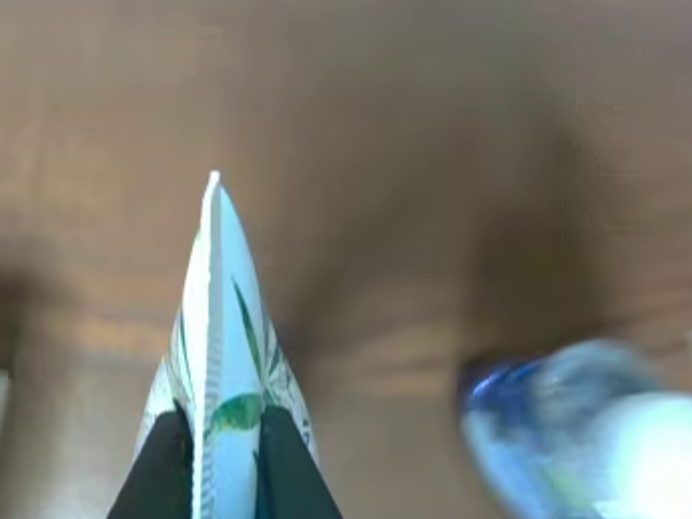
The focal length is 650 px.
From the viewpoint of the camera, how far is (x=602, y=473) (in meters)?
0.23

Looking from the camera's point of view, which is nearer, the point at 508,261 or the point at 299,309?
the point at 299,309

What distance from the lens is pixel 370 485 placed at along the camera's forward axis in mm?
315

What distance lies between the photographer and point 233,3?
35.7 centimetres

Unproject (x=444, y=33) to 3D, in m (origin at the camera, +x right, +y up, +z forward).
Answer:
(0.054, 0.128, 0.375)

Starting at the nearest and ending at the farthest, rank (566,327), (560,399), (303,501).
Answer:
(303,501)
(560,399)
(566,327)

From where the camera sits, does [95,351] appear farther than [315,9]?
No

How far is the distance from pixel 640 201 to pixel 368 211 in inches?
5.65

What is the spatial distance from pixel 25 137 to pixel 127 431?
0.533 feet

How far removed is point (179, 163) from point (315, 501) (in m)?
0.29

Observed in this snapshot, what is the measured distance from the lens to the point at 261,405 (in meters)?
0.09

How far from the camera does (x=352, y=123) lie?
35.3cm

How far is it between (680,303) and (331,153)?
190 mm

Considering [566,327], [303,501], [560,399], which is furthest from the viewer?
[566,327]

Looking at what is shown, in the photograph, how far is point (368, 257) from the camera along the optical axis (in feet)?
1.11

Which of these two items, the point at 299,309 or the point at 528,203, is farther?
the point at 528,203

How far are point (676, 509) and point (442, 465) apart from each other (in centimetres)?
12.8

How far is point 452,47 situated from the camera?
0.37 m

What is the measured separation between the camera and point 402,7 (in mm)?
374

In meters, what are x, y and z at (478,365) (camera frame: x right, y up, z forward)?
(0.062, -0.051, 0.336)

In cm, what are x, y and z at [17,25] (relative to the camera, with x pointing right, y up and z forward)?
(-18.3, 13.2, 33.2)

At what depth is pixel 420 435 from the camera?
32.4 cm

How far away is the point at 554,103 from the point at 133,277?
245 mm
